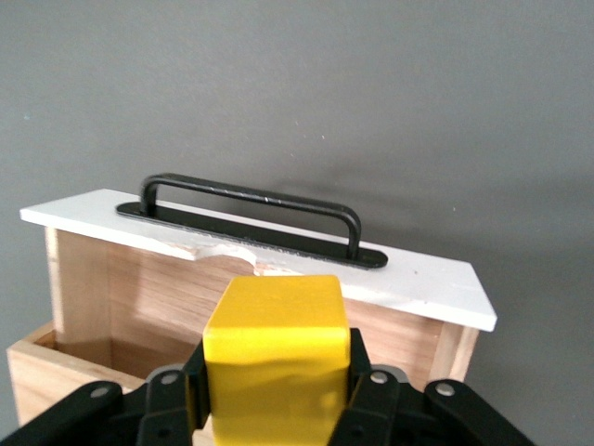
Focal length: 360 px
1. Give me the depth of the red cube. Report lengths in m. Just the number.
Red cube not visible
2. Is the surface at (562, 187) in front of the surface at (3, 212), as seen from the camera? Answer yes or no.
Yes
3. Distance of the surface at (128, 59) from the lens? Report lengths in m. Just the number.
0.389
4. Give a pixel on the small yellow block, and its distance along the optical axis in m.
(276, 358), 0.122 m
